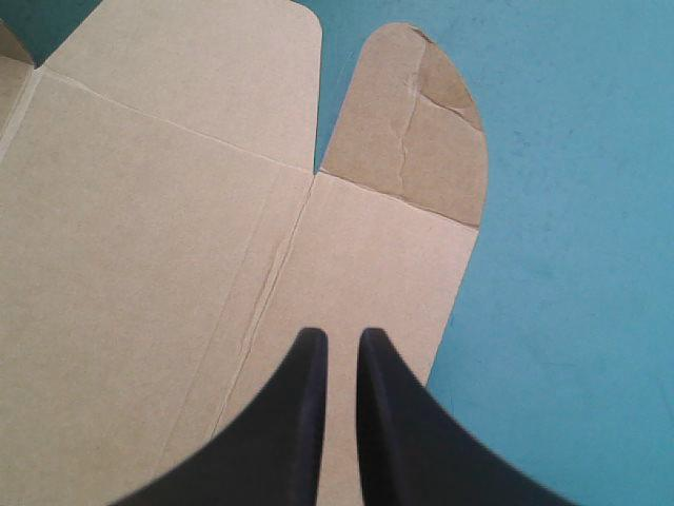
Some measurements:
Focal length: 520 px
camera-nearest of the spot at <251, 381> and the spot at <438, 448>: spot at <438, 448>
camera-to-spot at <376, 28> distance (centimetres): 32.0
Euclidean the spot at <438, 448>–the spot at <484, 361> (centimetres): 22.5
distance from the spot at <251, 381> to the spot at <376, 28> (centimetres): 22.1
